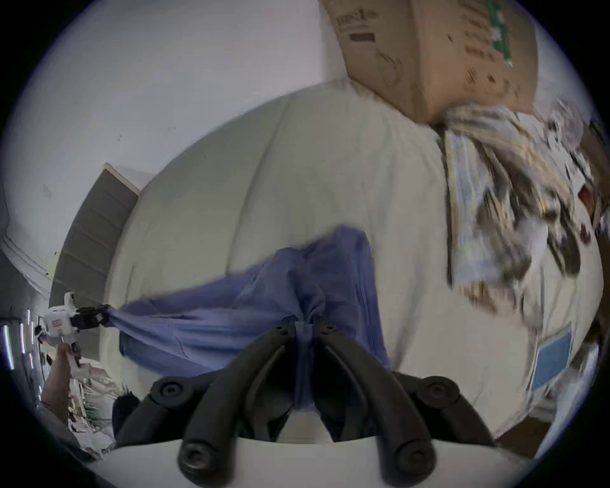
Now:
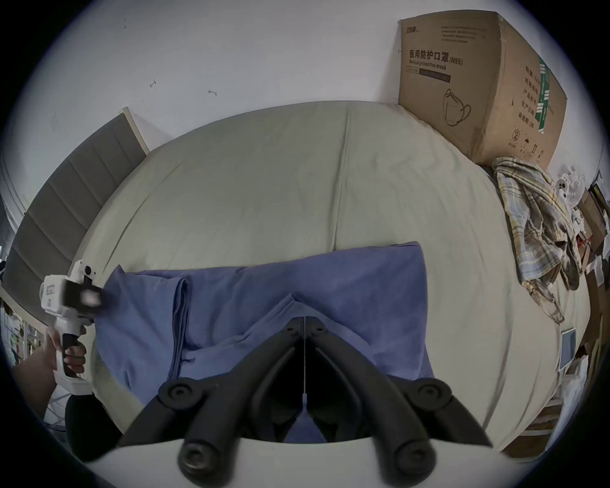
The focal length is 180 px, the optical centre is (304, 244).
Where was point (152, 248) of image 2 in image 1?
[152, 282]
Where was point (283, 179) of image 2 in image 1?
[217, 213]
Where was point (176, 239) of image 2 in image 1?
[163, 274]
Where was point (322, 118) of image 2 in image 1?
[260, 126]
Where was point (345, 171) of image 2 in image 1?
[257, 192]
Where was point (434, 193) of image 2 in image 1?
[337, 188]
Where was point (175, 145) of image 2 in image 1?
[157, 183]
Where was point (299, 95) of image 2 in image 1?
[248, 102]
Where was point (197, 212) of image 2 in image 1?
[172, 252]
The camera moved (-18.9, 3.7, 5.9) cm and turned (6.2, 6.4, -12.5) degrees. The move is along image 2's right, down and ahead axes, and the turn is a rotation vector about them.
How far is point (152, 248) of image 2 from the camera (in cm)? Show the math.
In image 1: (152, 282)
Lens distortion: too large to triangulate
Depth by eye ≈ 25.1 cm
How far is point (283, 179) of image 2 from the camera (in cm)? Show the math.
In image 1: (217, 213)
Lens distortion: too large to triangulate
Depth by eye ≈ 30.3 cm
